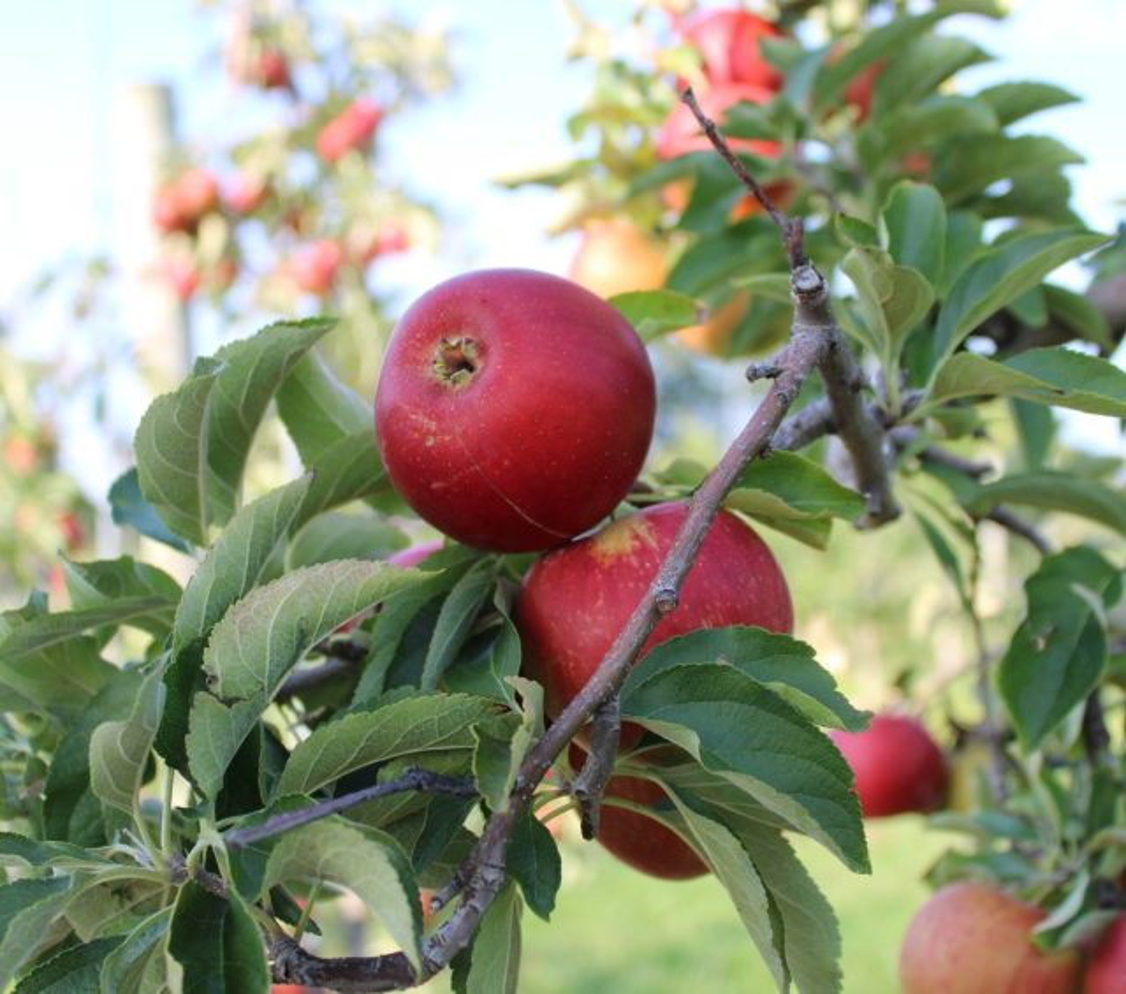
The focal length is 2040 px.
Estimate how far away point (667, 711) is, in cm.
51.8
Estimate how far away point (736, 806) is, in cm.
54.4
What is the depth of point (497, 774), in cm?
48.1
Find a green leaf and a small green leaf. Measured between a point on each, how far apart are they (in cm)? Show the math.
Green leaf: at (217, 600), depth ≈ 52.9 cm
Small green leaf: at (755, 748), depth ≈ 51.1 cm
Offset in the image plane ≈ 14.2 cm
Depth offset = 52.9 − 51.1 = 1.8 cm
Distance = √(offset in the image plane² + depth offset²) = √(14.2² + 1.8²) = 14.3 cm
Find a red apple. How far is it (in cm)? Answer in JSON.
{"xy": [512, 410], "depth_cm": 55.9}
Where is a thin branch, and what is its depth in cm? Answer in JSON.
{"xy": [352, 801], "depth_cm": 48.4}
